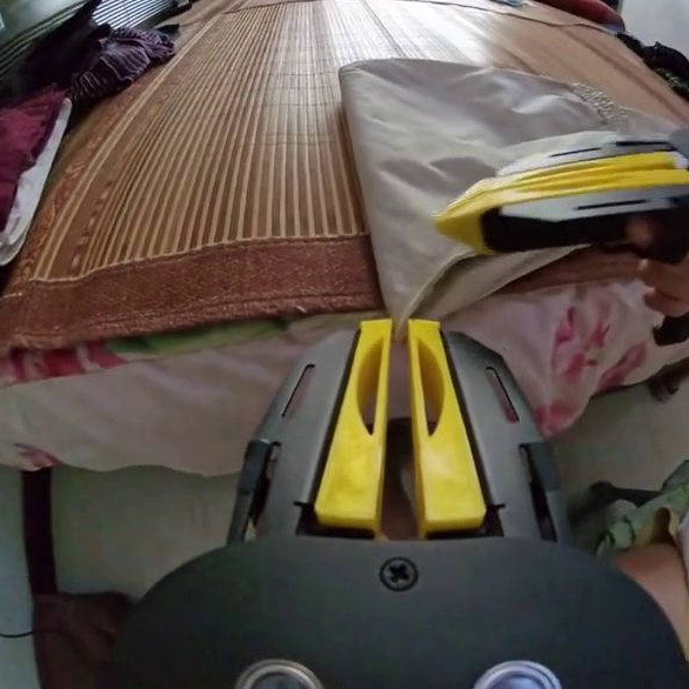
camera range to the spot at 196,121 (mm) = 482
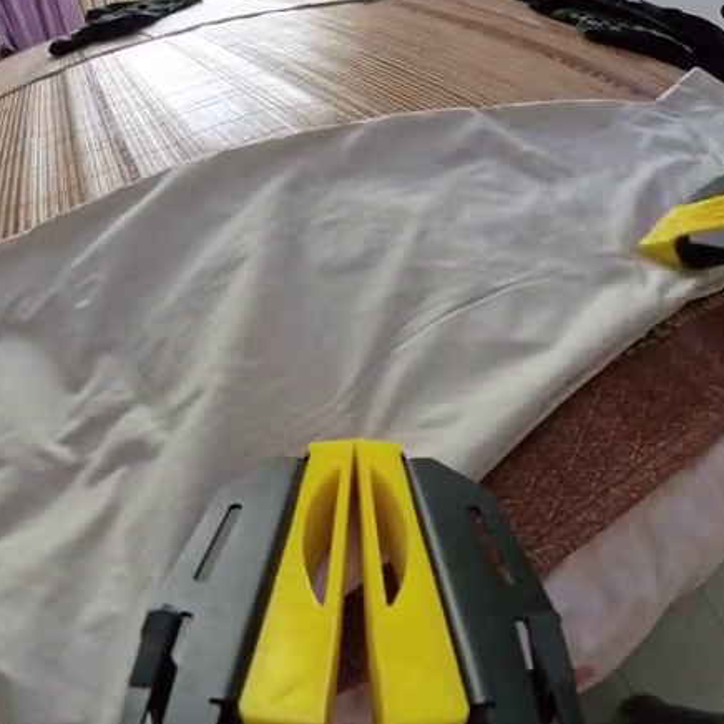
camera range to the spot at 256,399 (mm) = 292
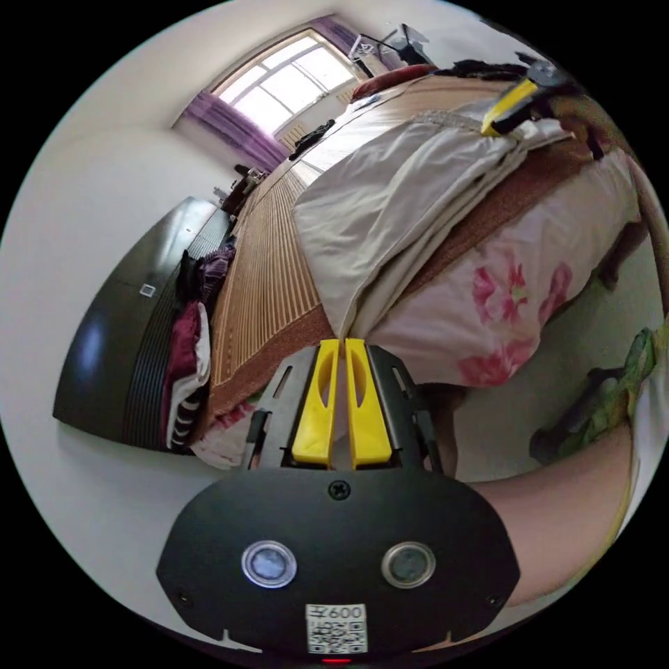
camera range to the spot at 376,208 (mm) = 313
